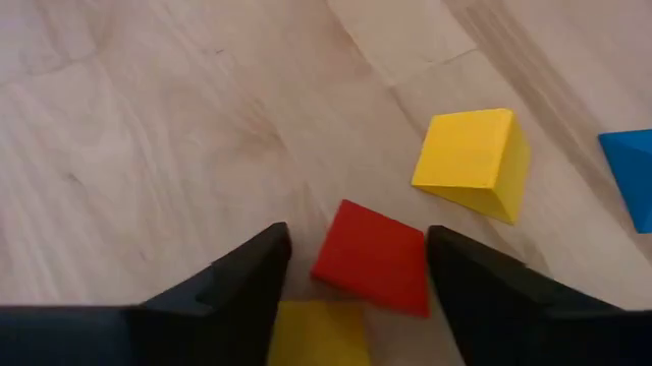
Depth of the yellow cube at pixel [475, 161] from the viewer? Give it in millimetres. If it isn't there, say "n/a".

Around 102 millimetres.

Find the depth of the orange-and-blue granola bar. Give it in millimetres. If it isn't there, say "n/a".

n/a

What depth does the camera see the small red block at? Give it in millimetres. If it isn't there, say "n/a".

Around 101 millimetres.

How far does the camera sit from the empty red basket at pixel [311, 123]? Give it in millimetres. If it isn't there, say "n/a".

n/a

